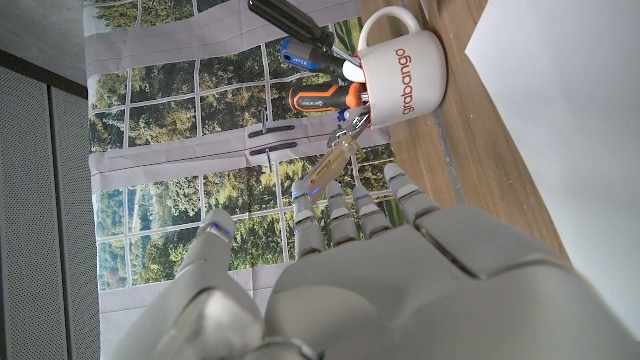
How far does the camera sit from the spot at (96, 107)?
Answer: The spot at (96, 107) sits about 63.0 cm away.
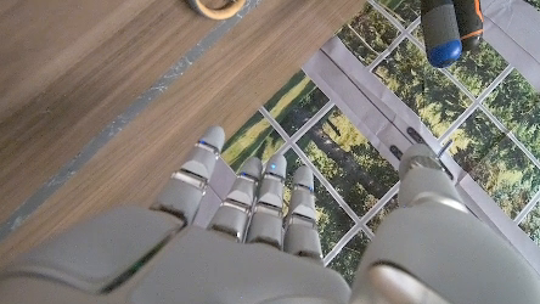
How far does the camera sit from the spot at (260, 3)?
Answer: The spot at (260, 3) sits about 30.6 cm away.
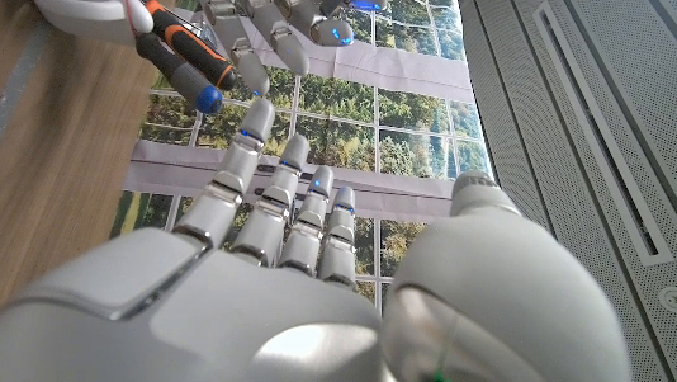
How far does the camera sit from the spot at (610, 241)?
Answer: The spot at (610, 241) sits about 106.3 cm away.
